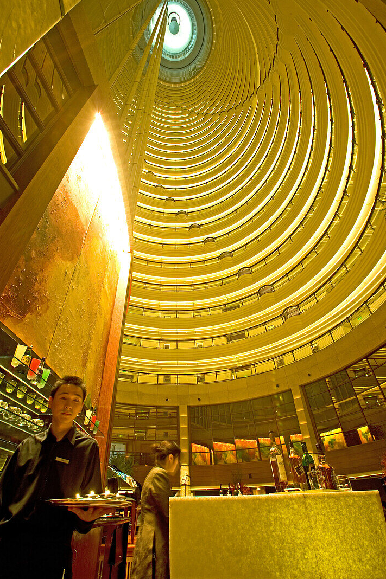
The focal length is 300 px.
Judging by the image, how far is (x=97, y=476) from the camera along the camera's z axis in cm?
185

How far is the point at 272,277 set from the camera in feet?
69.4

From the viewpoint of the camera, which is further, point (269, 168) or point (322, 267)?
point (269, 168)

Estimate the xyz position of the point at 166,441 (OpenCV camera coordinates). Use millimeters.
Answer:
(-274, 1604, 3123)

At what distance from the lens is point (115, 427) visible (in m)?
17.0

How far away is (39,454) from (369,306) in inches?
600

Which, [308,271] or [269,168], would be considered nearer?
[308,271]

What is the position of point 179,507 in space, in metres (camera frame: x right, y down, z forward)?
(-0.08, 1.27, 1.72)

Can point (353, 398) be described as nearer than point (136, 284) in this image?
Yes

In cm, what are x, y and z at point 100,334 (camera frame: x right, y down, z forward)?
(-150, 73, 477)

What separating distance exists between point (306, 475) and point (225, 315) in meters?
19.7

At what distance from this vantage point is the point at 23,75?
259cm

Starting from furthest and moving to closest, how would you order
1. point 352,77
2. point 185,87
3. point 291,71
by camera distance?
point 185,87, point 291,71, point 352,77

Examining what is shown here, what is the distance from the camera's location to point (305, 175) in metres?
20.4

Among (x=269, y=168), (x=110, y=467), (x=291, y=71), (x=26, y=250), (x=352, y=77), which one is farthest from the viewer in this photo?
(x=269, y=168)

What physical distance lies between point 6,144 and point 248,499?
9.78 feet

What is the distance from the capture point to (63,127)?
2.94 m

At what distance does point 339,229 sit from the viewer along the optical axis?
16.0 metres

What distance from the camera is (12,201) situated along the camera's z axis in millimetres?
2105

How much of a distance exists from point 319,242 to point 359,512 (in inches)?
735

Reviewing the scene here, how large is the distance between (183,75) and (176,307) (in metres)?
37.7

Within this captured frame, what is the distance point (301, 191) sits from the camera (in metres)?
20.3

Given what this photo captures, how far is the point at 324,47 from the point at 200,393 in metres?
19.4
